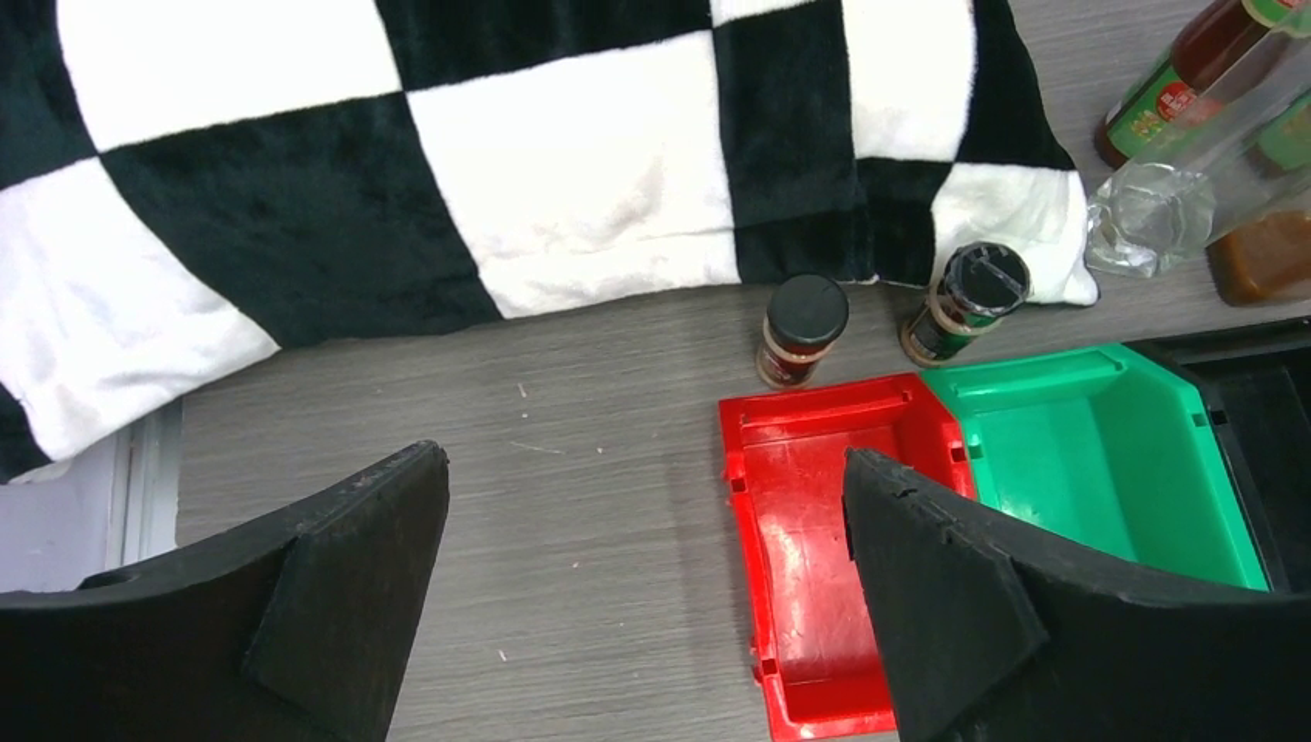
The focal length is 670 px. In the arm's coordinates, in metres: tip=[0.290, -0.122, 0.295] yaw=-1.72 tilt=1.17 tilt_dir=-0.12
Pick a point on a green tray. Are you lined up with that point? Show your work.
Green tray: pixel (1086, 425)
Going straight down, the gripper lands at: (680, 536)
Error right in the picture ≈ 0.251 m
Error up in the picture ≈ 0.065 m
Picture right, in the arm's axes = (cos(yaw), sin(yaw)) = (cos(-1.72), sin(-1.72)) = (-0.149, -0.989)
Picture up, in the arm's axes = (-sin(yaw), cos(yaw)) = (0.989, -0.149)
Move = error right × picture right + error up × picture up = 0.251 × (-0.149, -0.989) + 0.065 × (0.989, -0.149) = (0.027, -0.258) m
Goal = tip + move = (0.290, -0.122) + (0.027, -0.258) = (0.317, -0.380) m
Length of the move = √(0.027² + (-0.258)²) = 0.259 m
Lined up (within 0.02 m)? 0.259 ≥ 0.02, so no
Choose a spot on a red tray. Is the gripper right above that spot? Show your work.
Red tray: pixel (793, 432)
Going straight down, the gripper lands at: (680, 536)
Error right in the picture ≈ 0.071 m
Error up in the picture ≈ 0.060 m
Picture right, in the arm's axes = (cos(yaw), sin(yaw)) = (cos(-1.72), sin(-1.72)) = (-0.149, -0.989)
Picture up, in the arm's axes = (-sin(yaw), cos(yaw)) = (0.989, -0.149)
Move = error right × picture right + error up × picture up = 0.071 × (-0.149, -0.989) + 0.060 × (0.989, -0.149) = (0.049, -0.079) m
Goal = tip + move = (0.290, -0.122) + (0.049, -0.079) = (0.339, -0.201) m
Length of the move = √(0.049² + (-0.079)²) = 0.093 m
Lined up (within 0.02 m)? 0.093 ≥ 0.02, so no
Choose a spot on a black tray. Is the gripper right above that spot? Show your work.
Black tray: pixel (1245, 364)
Going straight down, the gripper lands at: (680, 536)
Error right in the picture ≈ 0.336 m
Error up in the picture ≈ 0.096 m
Picture right, in the arm's axes = (cos(yaw), sin(yaw)) = (cos(-1.72), sin(-1.72)) = (-0.149, -0.989)
Picture up, in the arm's axes = (-sin(yaw), cos(yaw)) = (0.989, -0.149)
Move = error right × picture right + error up × picture up = 0.336 × (-0.149, -0.989) + 0.096 × (0.989, -0.149) = (0.045, -0.347) m
Goal = tip + move = (0.290, -0.122) + (0.045, -0.347) = (0.335, -0.469) m
Length of the move = √(0.045² + (-0.347)²) = 0.350 m
Lined up (within 0.02 m)? 0.350 ≥ 0.02, so no
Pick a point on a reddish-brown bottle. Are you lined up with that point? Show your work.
Reddish-brown bottle: pixel (1222, 34)
Going straight down, the gripper lands at: (680, 536)
Error right in the picture ≈ 0.292 m
Error up in the picture ≈ 0.250 m
Picture right, in the arm's axes = (cos(yaw), sin(yaw)) = (cos(-1.72), sin(-1.72)) = (-0.149, -0.989)
Picture up, in the arm's axes = (-sin(yaw), cos(yaw)) = (0.989, -0.149)
Move = error right × picture right + error up × picture up = 0.292 × (-0.149, -0.989) + 0.250 × (0.989, -0.149) = (0.204, -0.326) m
Goal = tip + move = (0.290, -0.122) + (0.204, -0.326) = (0.494, -0.448) m
Length of the move = √(0.204² + (-0.326)²) = 0.385 m
Lined up (within 0.02 m)? 0.385 ≥ 0.02, so no
